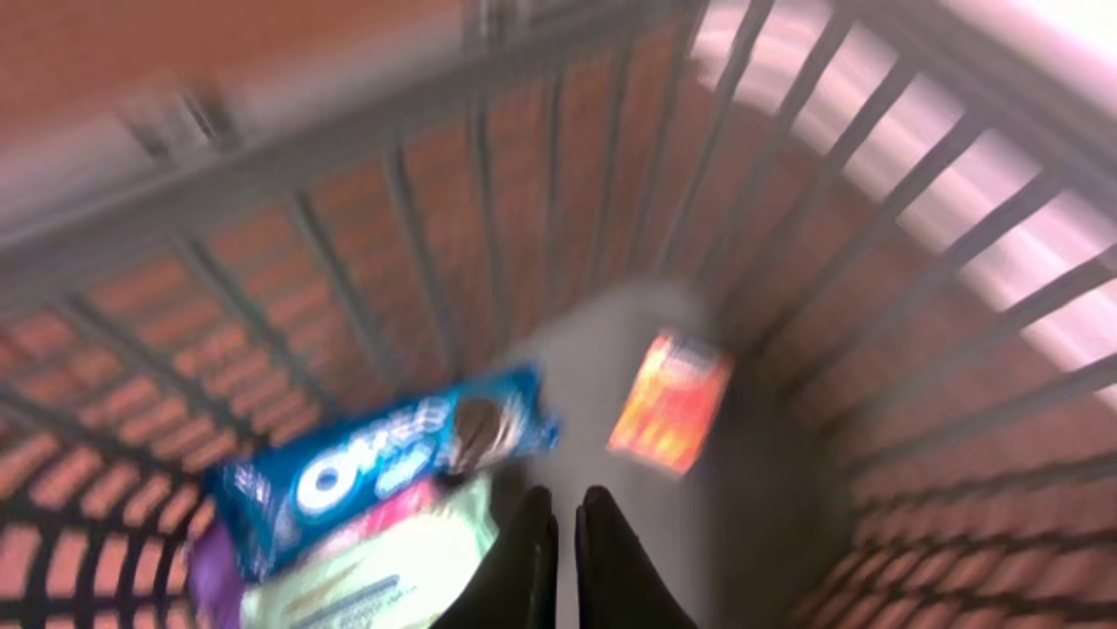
Seen from the wrist camera, is moving the orange pack toward the blue wrapper a move to the right or to the left? Answer: left
Is the orange pack less than 0.03 m in width? Return a boolean. Answer: false
